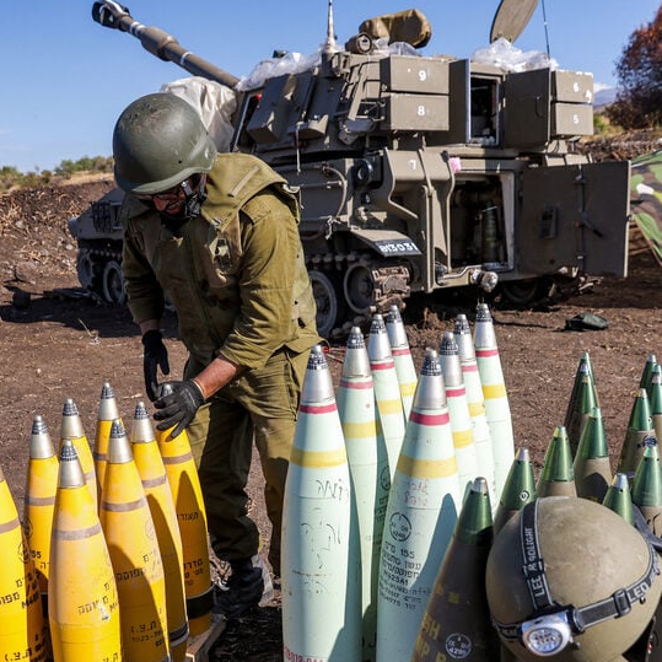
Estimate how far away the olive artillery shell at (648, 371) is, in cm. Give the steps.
Opposite edges: (654, 354), (643, 388)
Physical size ≈ 11.8 cm
Apparent size = √((654 - 643)² + (388 - 354)²) = 36 px
Focal length ≈ 850 px
Depth = focal length × physical size / apparent size = 850 × 11.8 / 36 = 278.6 cm
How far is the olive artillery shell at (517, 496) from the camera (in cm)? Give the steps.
Opposite edges: (527, 448), (495, 534)
Physical size ≈ 20.2 cm
Apparent size = √((527 - 495)² + (534 - 448)²) = 92 px
Depth = focal length × physical size / apparent size = 850 × 20.2 / 92 = 186.6 cm
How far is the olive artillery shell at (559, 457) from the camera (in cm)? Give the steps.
Opposite edges: (559, 426), (559, 496)
Physical size ≈ 15.8 cm
Apparent size = 496 - 426 = 70 px
Depth = focal length × physical size / apparent size = 850 × 15.8 / 70 = 191.9 cm
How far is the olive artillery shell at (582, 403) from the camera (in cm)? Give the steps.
Opposite edges: (587, 352), (573, 455)
Physical size ≈ 32.7 cm
Apparent size = √((587 - 573)² + (455 - 352)²) = 104 px
Depth = focal length × physical size / apparent size = 850 × 32.7 / 104 = 267.3 cm
